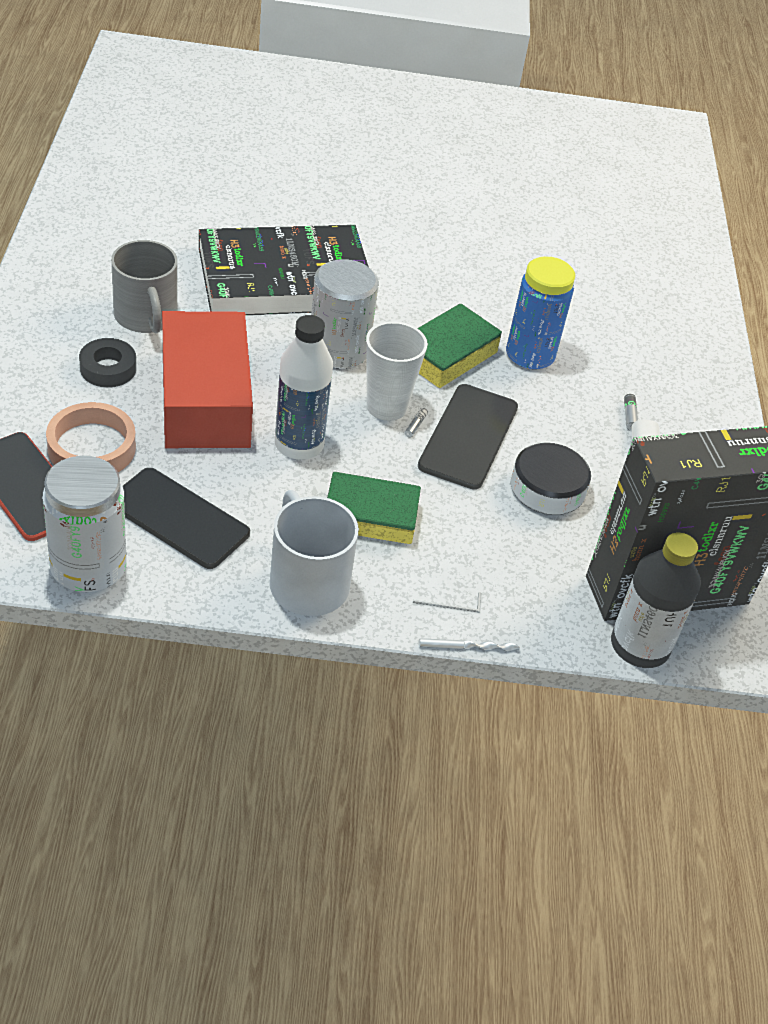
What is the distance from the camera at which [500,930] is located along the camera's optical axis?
1993 mm

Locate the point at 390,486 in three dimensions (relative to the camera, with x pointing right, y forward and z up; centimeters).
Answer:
(0.7, 144.6, 2.7)

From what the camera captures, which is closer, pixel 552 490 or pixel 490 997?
pixel 552 490

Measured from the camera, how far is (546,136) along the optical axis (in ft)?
6.597

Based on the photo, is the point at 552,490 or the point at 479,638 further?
the point at 552,490

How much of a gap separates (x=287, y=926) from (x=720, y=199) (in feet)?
4.001

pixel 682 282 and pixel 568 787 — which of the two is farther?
pixel 568 787

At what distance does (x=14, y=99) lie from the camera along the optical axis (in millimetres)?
3332

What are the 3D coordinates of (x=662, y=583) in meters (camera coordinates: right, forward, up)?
(0.262, 1.275, -0.067)

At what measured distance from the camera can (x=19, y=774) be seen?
2.077m

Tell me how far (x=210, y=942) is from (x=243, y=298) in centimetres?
92.2

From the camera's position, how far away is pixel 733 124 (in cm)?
364.0

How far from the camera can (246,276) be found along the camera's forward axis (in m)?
1.659

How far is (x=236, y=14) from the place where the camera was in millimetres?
3740

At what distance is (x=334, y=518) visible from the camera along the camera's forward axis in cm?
135.6

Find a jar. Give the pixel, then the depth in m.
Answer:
(540,312), 1.576 m

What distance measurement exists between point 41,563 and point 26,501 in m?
0.080

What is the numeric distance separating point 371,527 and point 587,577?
0.764 feet
